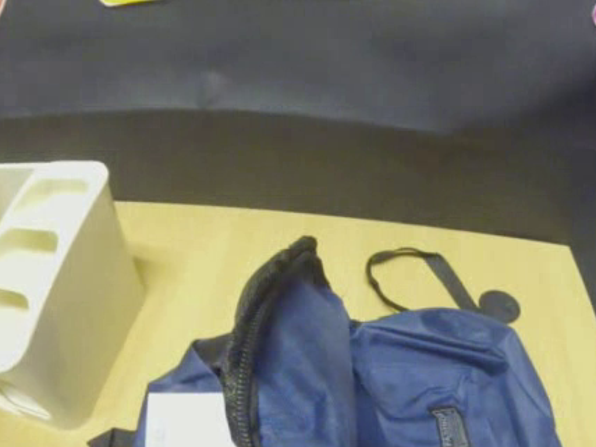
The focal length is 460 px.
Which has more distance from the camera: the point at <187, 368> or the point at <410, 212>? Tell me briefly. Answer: Looks like the point at <410, 212>.
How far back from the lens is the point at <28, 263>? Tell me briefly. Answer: 15.1 inches, roughly.
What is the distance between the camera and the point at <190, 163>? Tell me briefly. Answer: 24.8 inches, roughly.
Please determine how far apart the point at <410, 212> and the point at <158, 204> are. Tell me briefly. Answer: About 15.1 inches, straight-line.
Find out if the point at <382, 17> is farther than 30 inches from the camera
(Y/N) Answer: N
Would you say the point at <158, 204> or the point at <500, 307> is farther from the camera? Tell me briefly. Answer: Probably the point at <158, 204>.
